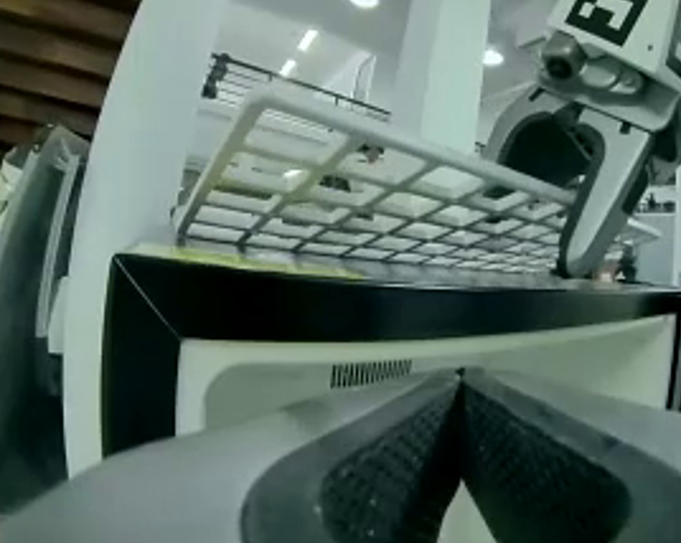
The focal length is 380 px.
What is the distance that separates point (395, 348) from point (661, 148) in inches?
7.73

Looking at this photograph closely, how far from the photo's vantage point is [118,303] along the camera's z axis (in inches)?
4.41

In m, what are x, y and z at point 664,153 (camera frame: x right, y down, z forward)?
(0.193, -0.065, 0.169)

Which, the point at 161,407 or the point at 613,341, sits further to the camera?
the point at 613,341

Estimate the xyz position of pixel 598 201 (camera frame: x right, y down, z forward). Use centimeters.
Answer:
(13.1, -3.2, 16.5)

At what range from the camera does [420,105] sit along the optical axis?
1.08 m

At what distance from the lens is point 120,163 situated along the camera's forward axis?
3.433 ft

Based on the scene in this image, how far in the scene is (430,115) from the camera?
1062 millimetres

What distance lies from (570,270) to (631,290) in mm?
116

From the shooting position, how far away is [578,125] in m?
0.18

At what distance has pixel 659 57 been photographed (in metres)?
0.12

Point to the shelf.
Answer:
[346, 191]

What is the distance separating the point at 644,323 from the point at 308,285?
0.28 metres

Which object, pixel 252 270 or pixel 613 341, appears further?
pixel 613 341

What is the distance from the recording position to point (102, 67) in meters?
2.03

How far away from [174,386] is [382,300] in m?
0.07

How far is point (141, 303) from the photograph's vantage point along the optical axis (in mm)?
114
